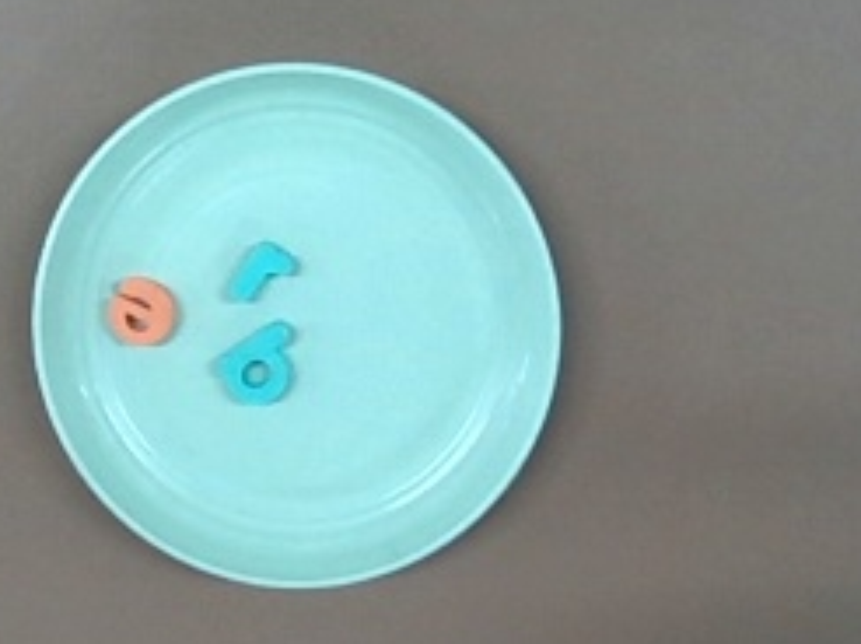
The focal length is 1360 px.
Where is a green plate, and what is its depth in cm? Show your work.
Position in the image: (411, 446)
Endpoints: (33, 327), (561, 327)
Apparent size = 561 − 33 = 528 px
Physical size ≈ 19.9 cm
Depth = focal length × physical size ÷ apparent size = 1360 × 19.9 ÷ 528 = 51.3 cm
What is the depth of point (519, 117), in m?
0.514
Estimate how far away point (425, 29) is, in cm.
50.7
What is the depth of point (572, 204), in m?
0.521
